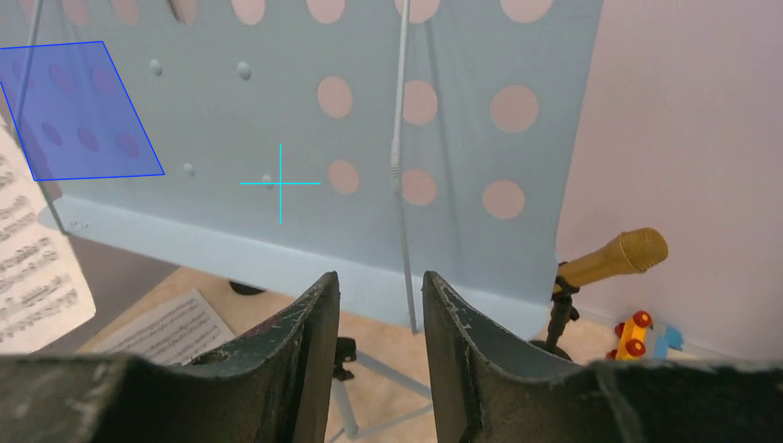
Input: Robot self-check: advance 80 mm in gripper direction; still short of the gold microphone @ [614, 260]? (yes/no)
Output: yes
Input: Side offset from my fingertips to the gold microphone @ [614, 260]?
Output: right: 253 mm
